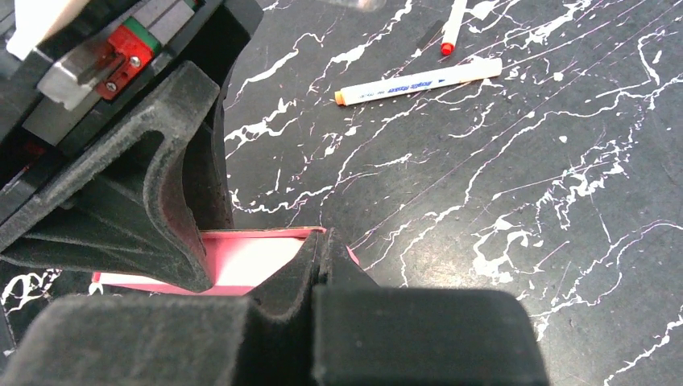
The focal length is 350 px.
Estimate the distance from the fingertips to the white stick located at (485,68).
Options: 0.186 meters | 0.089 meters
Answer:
0.186 meters
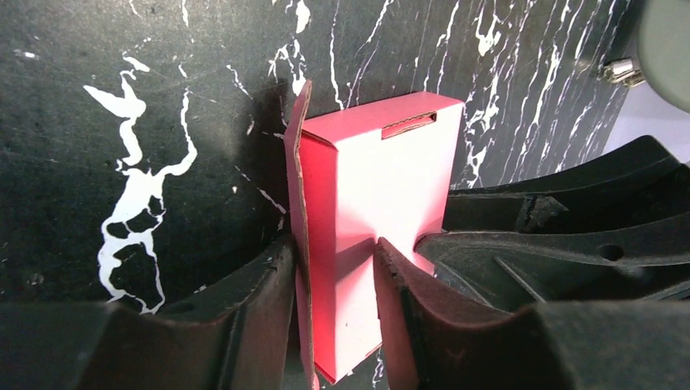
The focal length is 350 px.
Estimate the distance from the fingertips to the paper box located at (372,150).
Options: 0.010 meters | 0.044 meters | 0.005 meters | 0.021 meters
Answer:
0.044 meters
